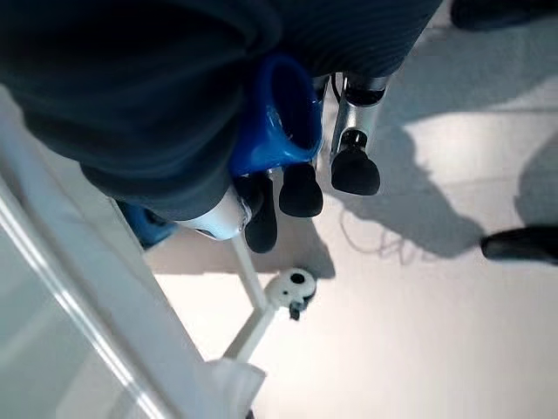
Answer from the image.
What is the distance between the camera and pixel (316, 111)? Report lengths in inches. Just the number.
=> 3.5
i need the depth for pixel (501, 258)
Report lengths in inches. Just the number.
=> 20.3
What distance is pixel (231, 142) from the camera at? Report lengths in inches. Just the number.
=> 2.8
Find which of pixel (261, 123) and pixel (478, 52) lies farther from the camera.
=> pixel (478, 52)
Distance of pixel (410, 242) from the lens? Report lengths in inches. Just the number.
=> 22.7
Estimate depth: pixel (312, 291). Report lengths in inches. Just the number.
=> 27.8
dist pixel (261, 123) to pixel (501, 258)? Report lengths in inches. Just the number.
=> 24.8
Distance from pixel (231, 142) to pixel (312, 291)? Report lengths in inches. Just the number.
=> 26.7
